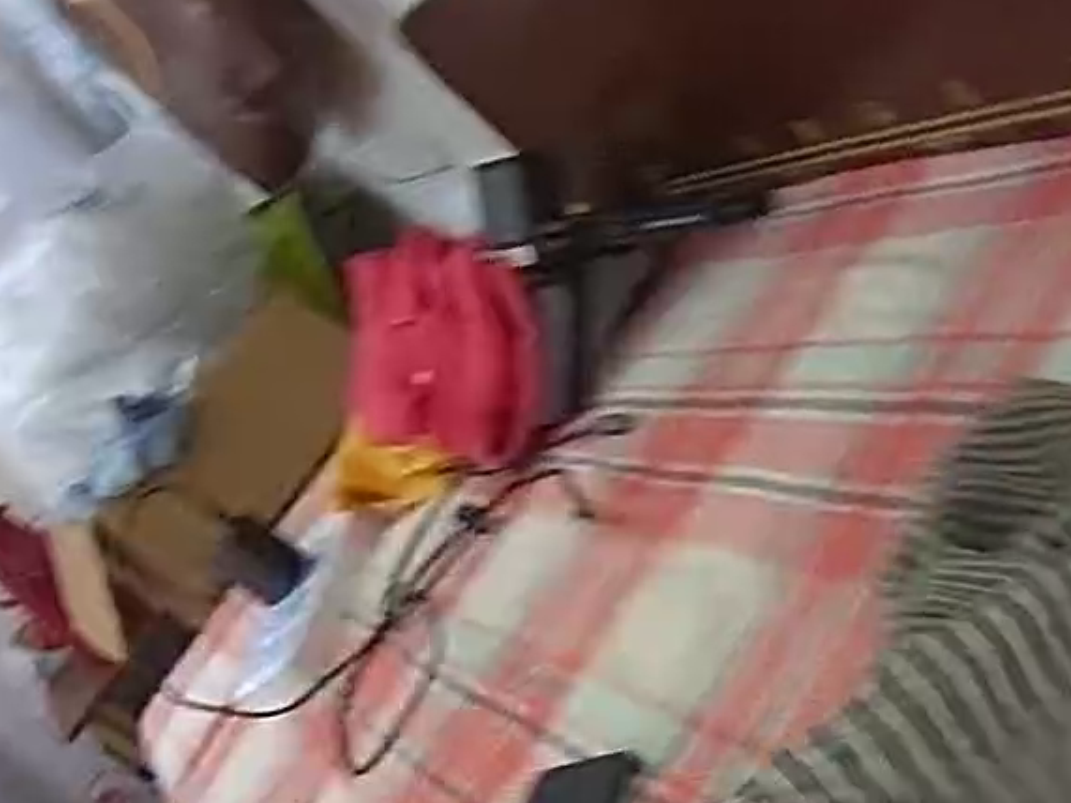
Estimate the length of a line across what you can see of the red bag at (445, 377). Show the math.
Physical size ~ 17.8 cm
Endpoints: (444, 236), (447, 471)
Size in pixels = sqrt((447 - 444)**2 + (471 - 236)**2) = 235 px
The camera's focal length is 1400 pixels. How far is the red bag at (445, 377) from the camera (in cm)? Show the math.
Depth = focal length * physical size / size in pixels = 1400 * 17.8 / 235 = 106.0 cm
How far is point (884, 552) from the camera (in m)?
0.58
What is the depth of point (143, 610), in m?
1.55
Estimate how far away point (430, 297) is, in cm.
100.8
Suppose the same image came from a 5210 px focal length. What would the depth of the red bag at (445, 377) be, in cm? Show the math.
Depth = focal length * physical size / size in pixels = 5210 * 17.8 / 235 = 394.6 cm
